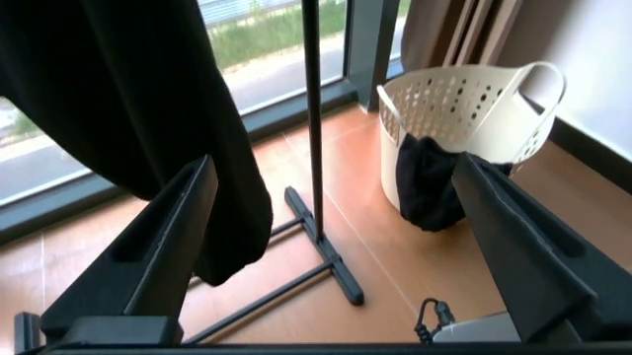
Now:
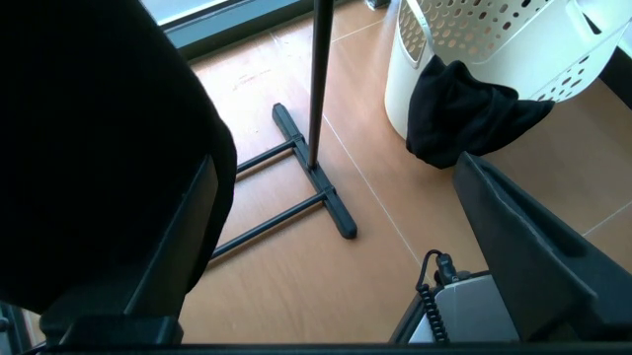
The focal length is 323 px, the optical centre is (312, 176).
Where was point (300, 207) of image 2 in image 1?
[309, 275]
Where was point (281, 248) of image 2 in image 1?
[293, 316]
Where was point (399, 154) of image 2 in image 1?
[399, 227]
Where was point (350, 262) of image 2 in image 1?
[359, 329]
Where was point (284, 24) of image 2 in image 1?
[295, 125]
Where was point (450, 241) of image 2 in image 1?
[453, 305]
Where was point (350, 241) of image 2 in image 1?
[357, 307]
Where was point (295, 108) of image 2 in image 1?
[304, 191]
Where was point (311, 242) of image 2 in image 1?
[321, 309]
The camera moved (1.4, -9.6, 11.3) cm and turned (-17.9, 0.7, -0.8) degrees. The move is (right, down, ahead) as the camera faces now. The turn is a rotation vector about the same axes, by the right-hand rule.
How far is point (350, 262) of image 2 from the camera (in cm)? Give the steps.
Match in image 1: (359, 329)
Lens distortion: small
Without the rotation = (359, 329) rotated by (17.9, -0.7, 0.8) degrees = (350, 219)
Parallax in y = 219 - 262 = -43 px
Pixels from centre = 219 - 176 = 43 px
Depth = (focal length × move down - pixels from centre × move ahead) / parallax = (323 × (-9.6) - 43 × 11.3) / (-43) = (-3100.8 - 485.9) / (-43) = -3586.7 / (-43) = 83.4 cm
